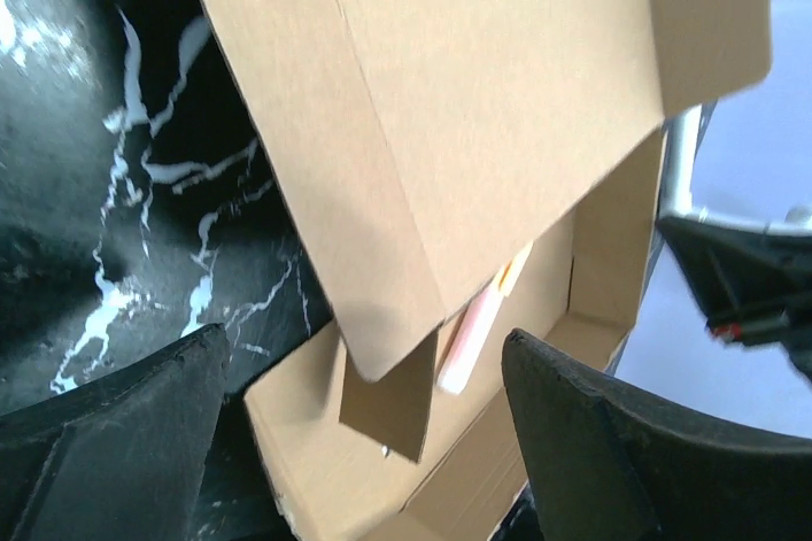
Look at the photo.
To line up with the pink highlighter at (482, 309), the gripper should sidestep right.
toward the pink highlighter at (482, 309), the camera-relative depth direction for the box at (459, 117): farther
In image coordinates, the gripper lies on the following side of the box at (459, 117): left.
